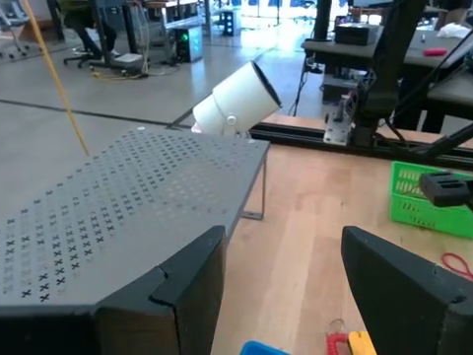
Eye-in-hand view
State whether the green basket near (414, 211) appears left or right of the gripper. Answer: Right
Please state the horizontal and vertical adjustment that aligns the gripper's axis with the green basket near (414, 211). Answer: Right by 23.4cm; down by 15.7cm
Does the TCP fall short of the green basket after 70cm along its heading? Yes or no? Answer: No
